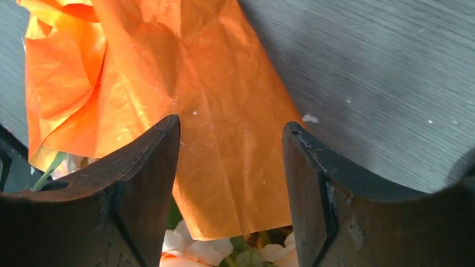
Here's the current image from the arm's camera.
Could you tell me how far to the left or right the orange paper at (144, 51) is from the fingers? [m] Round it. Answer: left 0.04
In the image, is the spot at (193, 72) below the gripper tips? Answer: no
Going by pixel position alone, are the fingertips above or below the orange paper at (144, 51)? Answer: below
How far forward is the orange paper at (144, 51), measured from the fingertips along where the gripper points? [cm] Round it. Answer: 4
